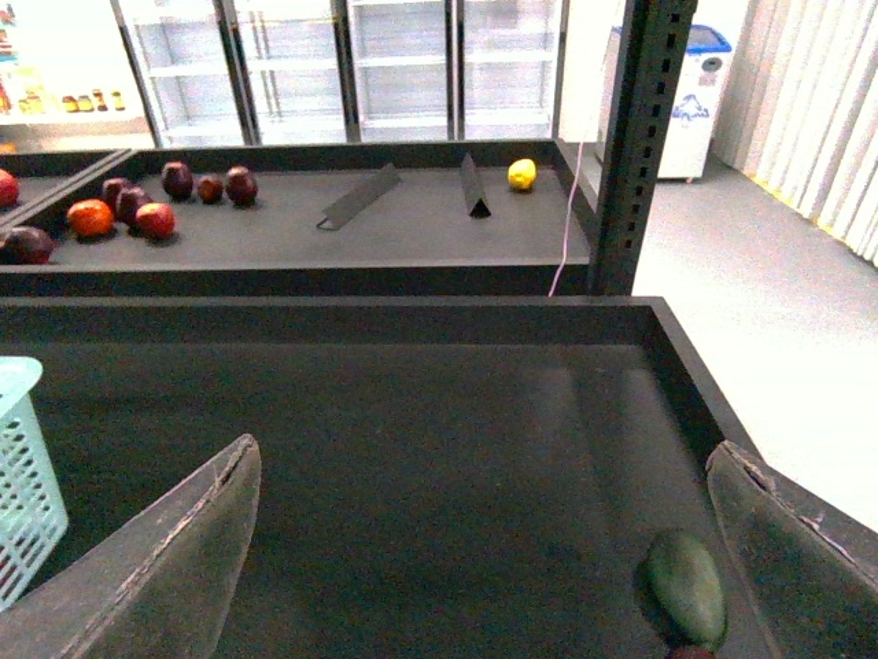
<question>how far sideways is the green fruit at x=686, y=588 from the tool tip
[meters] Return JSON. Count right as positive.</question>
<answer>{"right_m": 0.191}</answer>
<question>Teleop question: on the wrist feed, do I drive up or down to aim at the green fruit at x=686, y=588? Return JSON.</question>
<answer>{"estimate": "down"}</answer>
